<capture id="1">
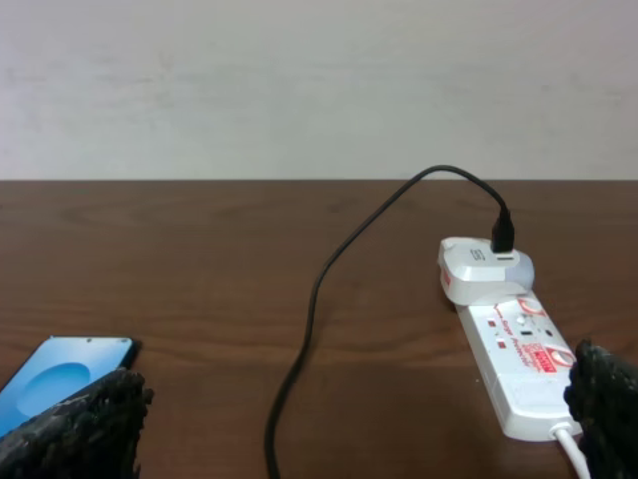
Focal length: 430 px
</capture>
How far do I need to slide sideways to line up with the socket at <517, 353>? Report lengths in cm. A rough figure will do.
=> 12 centimetres to the right
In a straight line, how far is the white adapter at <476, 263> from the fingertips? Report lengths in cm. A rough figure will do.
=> 26 centimetres
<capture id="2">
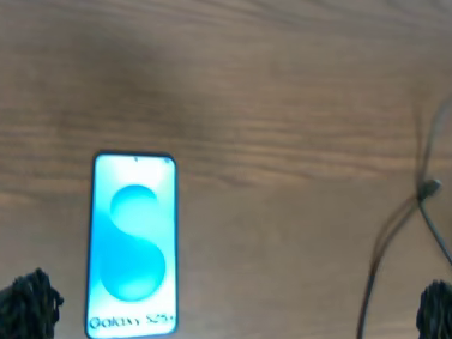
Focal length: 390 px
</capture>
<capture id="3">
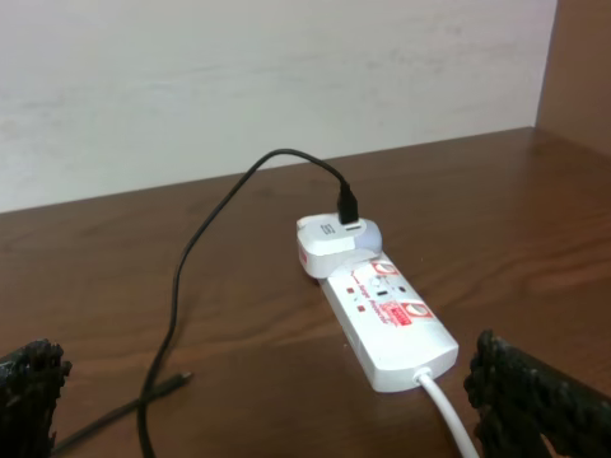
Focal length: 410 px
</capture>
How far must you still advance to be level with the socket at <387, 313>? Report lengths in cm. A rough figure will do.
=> 17 centimetres
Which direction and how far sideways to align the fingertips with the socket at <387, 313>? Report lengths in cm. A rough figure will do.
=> 9 centimetres to the right
